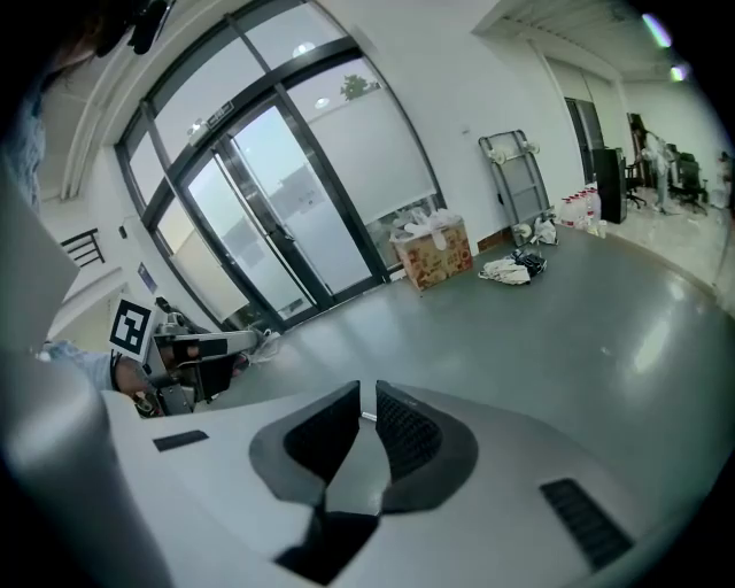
From the lens, the spot at 229,261 is about 1.74 meters away.
Of the spot at 511,173 and the spot at 438,389, the shallower in depth is the spot at 438,389.
As far as I can tell, the spot at 364,310 is 1.78 meters from the camera.
The spot at 209,270 appears at a camera distance of 1.78 meters.
As far as I can tell, the spot at 457,222 is 1.31 meters from the camera.
Measured in 3D, the distance from the spot at 209,270 to the spot at 364,310 is 2.08 meters.
